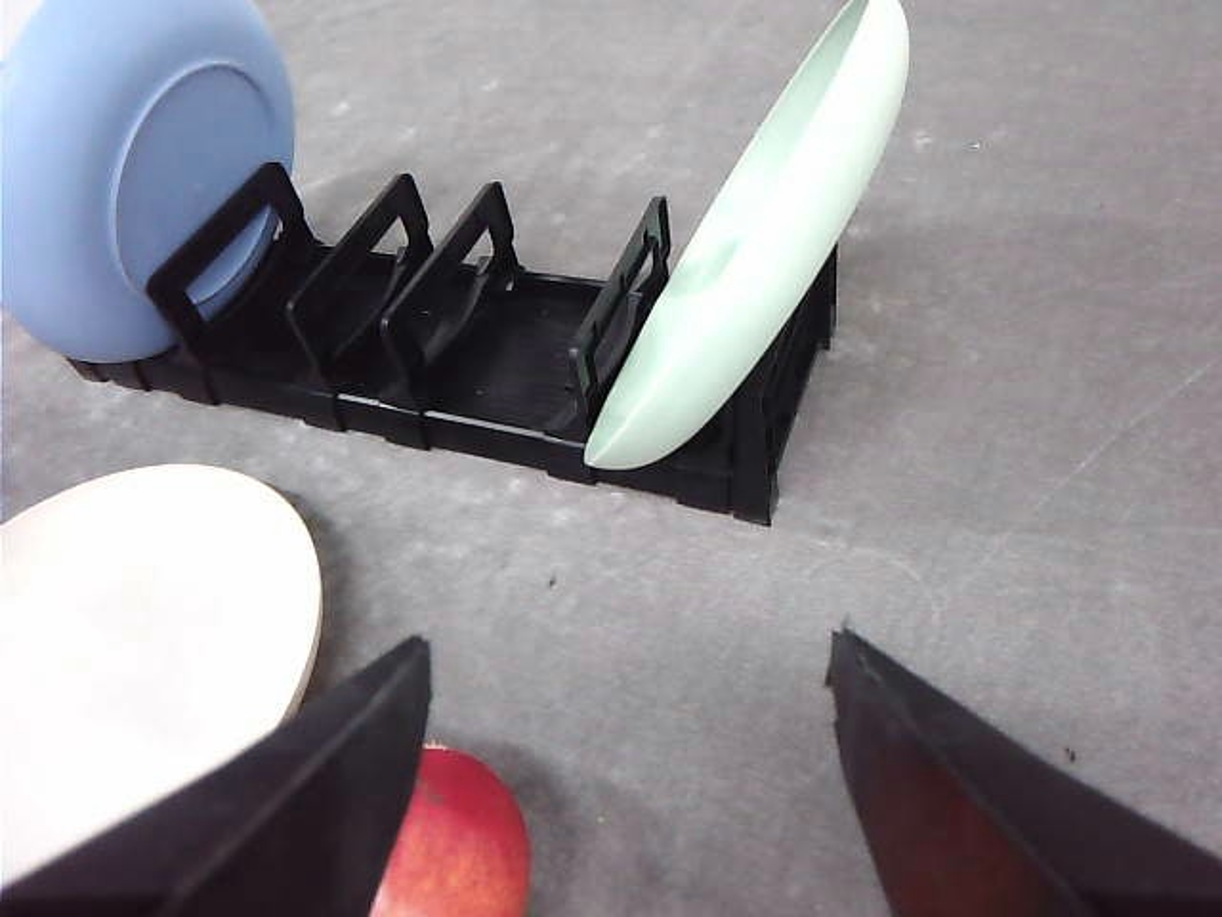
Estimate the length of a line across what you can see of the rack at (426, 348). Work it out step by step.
True size: about 12.7 cm
Edge pixels: (431, 446), (488, 183)
Size in the image = sqrt((488 - 431)^2 + (446 - 183)^2) = 269 px
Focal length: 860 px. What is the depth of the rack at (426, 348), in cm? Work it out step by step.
Distance from the camera = focal length * true size / size in the image = 860 * 12.7 / 269 = 40.6 cm
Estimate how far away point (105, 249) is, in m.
0.375
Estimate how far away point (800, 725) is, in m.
0.303
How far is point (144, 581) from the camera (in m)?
0.389
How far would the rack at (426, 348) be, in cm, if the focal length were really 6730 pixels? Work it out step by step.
Distance from the camera = focal length * true size / size in the image = 6730 * 12.7 / 269 = 317.7 cm
